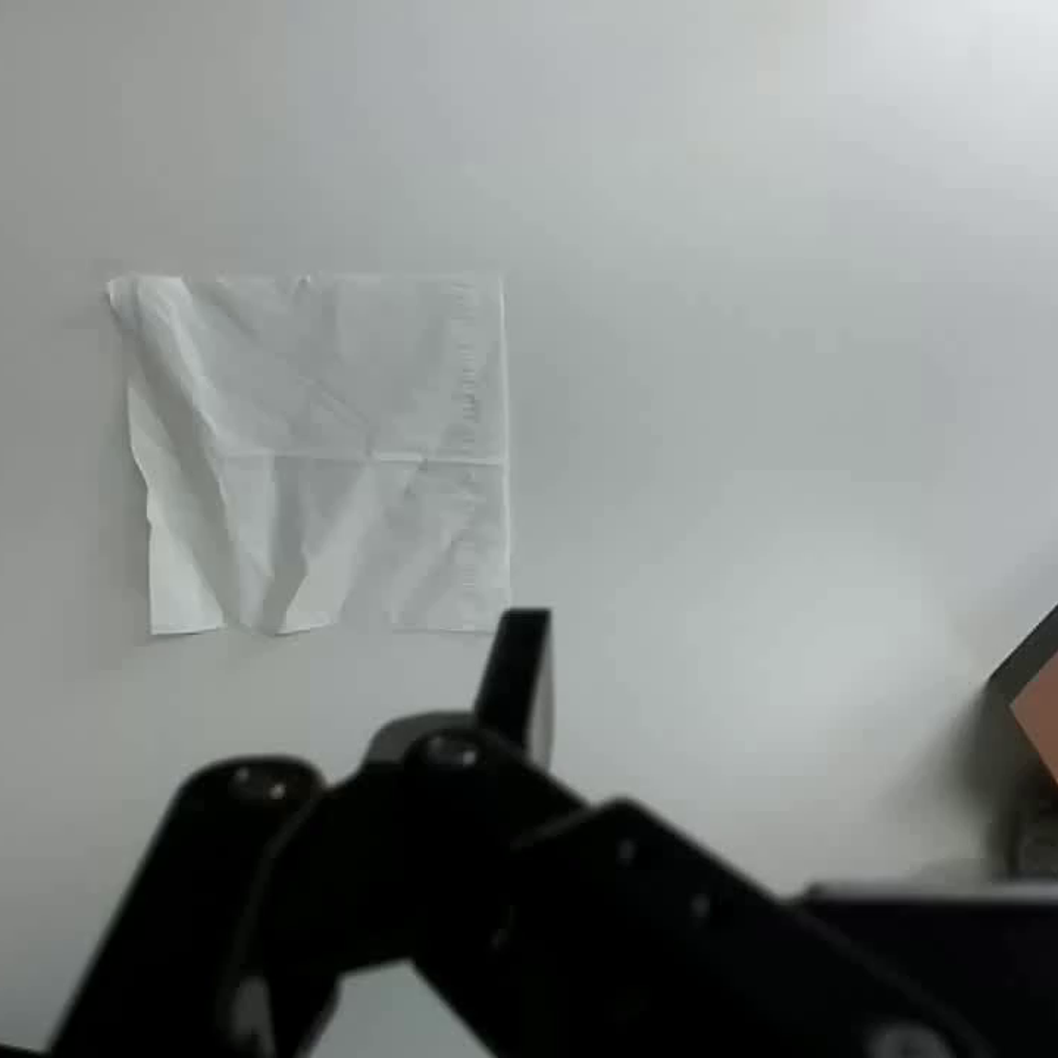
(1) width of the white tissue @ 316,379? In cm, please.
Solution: Around 21.4 cm
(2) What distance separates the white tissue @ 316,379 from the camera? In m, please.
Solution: Around 0.604 m
